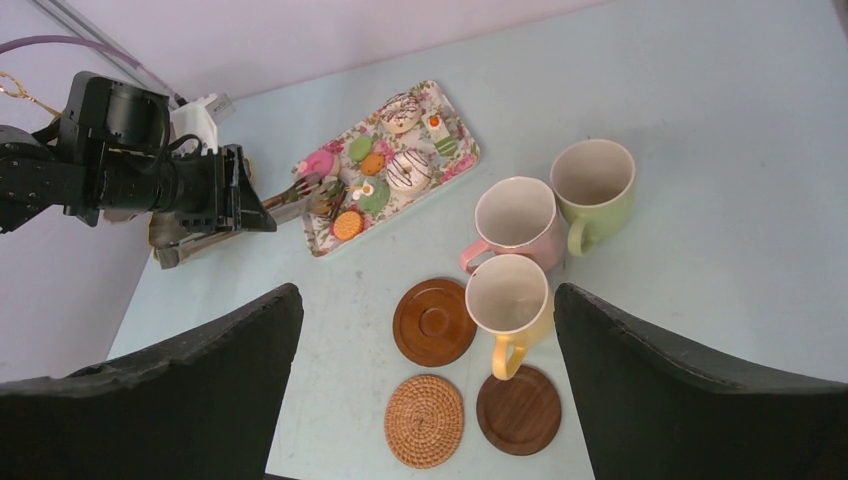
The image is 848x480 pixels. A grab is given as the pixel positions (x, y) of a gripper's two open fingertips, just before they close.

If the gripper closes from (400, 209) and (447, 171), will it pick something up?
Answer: No

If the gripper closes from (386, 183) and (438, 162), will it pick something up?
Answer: Yes

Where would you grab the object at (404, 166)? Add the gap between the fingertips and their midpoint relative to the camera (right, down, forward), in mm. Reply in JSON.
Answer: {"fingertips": [[391, 195], [437, 159]], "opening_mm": 87, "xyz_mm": [-21, -94, 645]}

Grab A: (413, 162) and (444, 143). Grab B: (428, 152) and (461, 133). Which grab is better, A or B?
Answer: B

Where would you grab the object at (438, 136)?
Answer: [[427, 142], [454, 129]]

